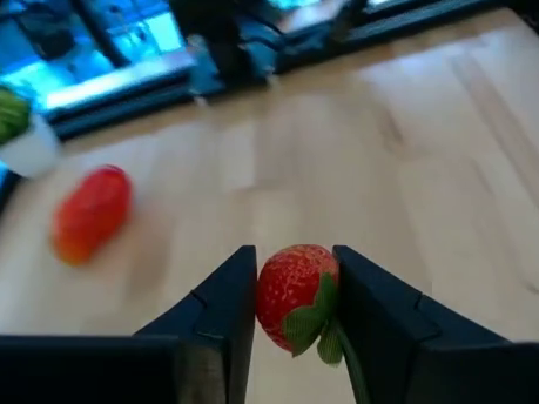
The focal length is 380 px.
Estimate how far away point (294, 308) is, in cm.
8.9
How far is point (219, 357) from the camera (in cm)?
5.3
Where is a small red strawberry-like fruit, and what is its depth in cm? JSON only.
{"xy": [294, 268], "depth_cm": 9.3}
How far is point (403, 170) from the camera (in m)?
0.36
